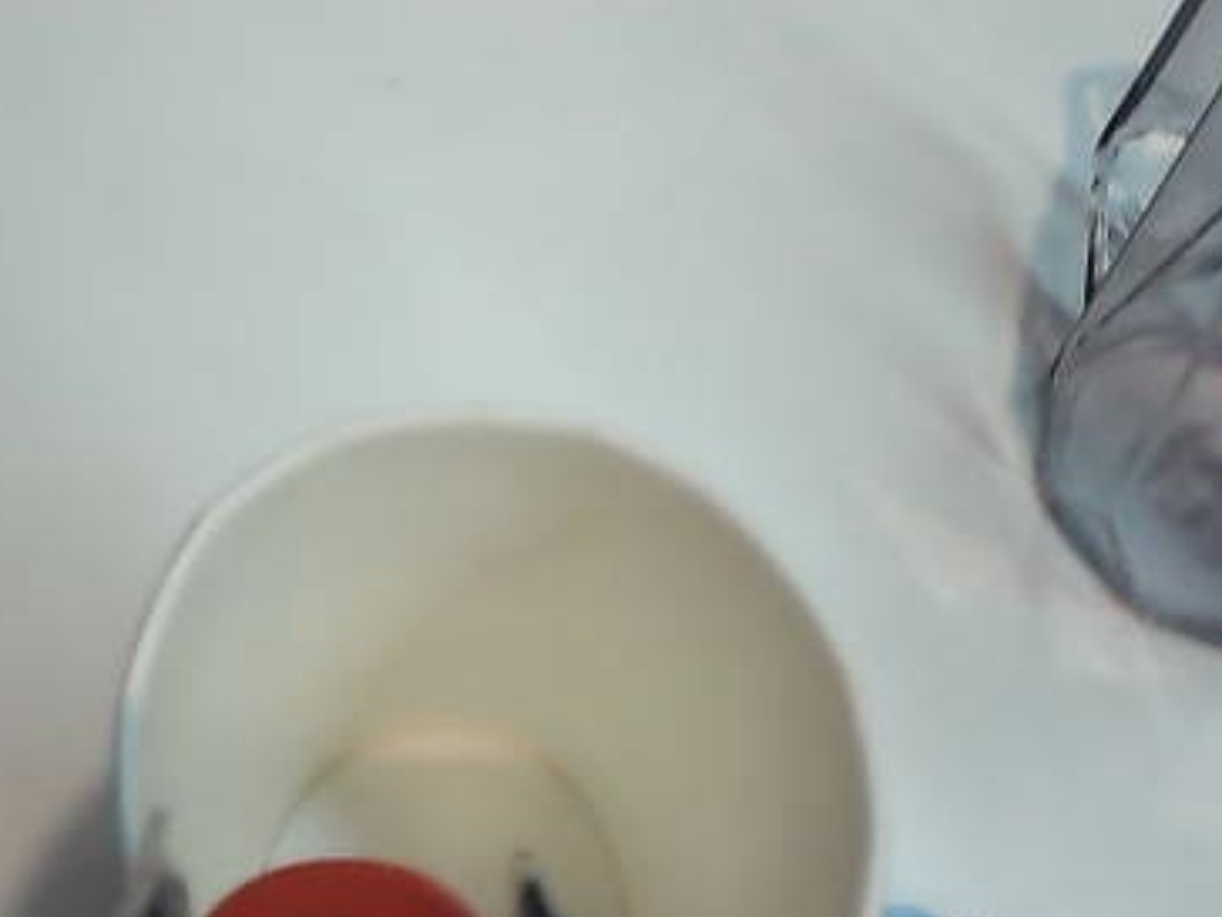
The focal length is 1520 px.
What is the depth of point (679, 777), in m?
0.187
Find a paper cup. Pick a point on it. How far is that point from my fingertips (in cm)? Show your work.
Where the fingertips would meet: at (336, 909), depth ≈ 9.6 cm
Paper cup: at (448, 646), depth ≈ 20.1 cm
Ahead = object depth − fingertip depth = 20.1 − 9.6 = 10.5 cm
Right of the fingertips ≈ 0.5 cm
Down from the fingertips ≈ 0.7 cm
Total distance = √(ahead² + right² + down²) = √(10.5² + 0.5² + 0.7²) = 10.5 cm
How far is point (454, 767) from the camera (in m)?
0.223
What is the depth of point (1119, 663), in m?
0.248
